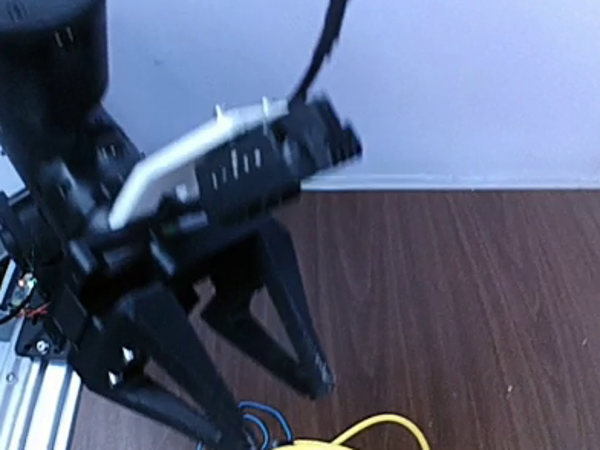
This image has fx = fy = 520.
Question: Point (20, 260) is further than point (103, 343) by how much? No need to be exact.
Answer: 249 millimeters

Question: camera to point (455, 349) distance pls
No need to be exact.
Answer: 495 millimeters

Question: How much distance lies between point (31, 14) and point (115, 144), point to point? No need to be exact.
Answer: 80 millimeters

